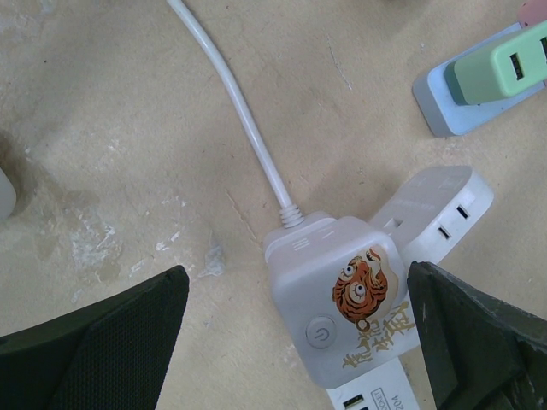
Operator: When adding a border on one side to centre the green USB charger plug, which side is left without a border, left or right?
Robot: left
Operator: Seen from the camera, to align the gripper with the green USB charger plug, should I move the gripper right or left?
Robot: right
